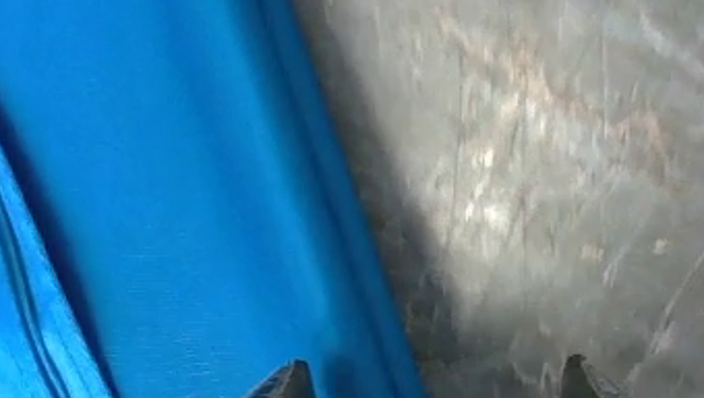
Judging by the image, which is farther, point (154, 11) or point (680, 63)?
point (154, 11)

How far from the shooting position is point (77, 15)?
20.0 cm

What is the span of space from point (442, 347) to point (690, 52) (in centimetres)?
6.9

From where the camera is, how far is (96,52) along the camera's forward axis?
19.8cm

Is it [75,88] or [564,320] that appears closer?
[564,320]

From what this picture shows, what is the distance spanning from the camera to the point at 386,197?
0.173 meters

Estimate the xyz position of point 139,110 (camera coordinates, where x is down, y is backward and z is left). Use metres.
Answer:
(-0.018, -0.193, 0.043)

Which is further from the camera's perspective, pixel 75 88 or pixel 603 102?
pixel 75 88

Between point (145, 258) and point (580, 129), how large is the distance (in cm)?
9.6

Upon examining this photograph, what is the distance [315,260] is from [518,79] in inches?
1.92

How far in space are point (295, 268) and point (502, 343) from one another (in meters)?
0.041

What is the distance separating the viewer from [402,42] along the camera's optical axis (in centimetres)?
17.0

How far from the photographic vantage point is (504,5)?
0.159 metres

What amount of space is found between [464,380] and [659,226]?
0.047 meters

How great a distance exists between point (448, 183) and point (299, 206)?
28 mm

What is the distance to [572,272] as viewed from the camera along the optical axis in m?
0.155

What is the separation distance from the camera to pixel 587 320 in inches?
6.06

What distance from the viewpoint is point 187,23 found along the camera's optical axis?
180 millimetres

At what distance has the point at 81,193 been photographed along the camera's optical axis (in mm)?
203

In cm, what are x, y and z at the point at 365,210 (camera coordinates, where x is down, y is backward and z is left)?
(0.2, -17.5, -0.3)

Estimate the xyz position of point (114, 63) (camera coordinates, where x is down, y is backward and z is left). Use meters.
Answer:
(-0.028, -0.195, 0.048)
